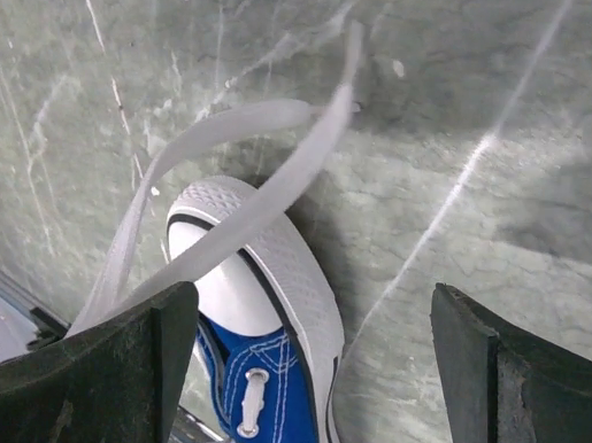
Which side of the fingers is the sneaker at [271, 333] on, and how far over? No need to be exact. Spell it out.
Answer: nineteen millimetres left
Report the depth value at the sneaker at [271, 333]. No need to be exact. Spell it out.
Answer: two hundred two millimetres
